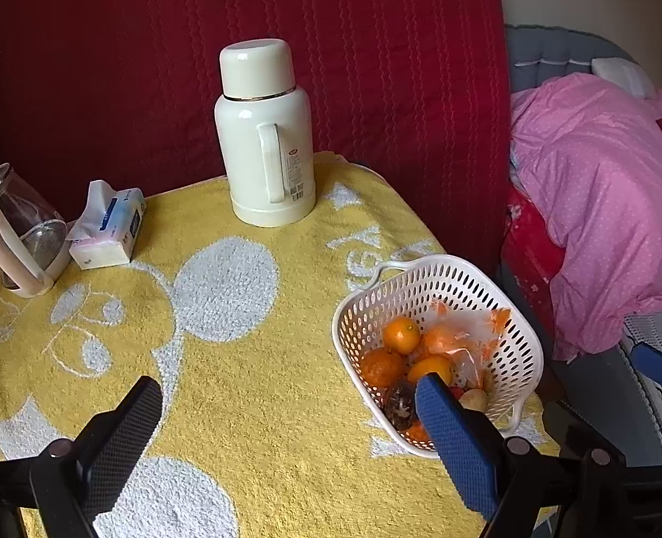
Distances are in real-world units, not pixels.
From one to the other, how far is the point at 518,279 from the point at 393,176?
25.49 inches

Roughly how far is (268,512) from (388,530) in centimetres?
10.4

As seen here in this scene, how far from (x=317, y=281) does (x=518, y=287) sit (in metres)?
1.086

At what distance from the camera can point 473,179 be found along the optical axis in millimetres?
1054

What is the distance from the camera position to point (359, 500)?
231mm

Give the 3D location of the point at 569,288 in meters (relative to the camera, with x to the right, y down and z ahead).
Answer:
(0.785, 0.050, 0.880)

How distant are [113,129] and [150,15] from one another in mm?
345

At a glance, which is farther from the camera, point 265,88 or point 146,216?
point 146,216

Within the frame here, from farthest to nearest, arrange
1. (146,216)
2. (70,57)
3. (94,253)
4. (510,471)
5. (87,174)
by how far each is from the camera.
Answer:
(87,174) > (70,57) > (146,216) > (94,253) > (510,471)

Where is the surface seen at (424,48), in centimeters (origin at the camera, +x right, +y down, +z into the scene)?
(30.3, -65.9, 81.6)

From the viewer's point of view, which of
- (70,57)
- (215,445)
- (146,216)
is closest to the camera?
(215,445)

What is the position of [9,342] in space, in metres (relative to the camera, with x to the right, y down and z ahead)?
(-0.452, 0.101, 0.297)

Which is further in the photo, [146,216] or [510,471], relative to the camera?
[146,216]

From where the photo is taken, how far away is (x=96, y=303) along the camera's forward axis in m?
0.357

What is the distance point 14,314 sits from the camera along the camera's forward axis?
1.096ft

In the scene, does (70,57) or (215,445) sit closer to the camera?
(215,445)

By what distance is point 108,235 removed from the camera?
381mm

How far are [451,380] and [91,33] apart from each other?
1.079 metres

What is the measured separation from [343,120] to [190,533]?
955 millimetres

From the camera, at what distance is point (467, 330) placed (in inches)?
11.11

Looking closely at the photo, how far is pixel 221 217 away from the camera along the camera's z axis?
0.474 meters

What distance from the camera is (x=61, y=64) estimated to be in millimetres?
557

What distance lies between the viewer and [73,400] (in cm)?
26.9
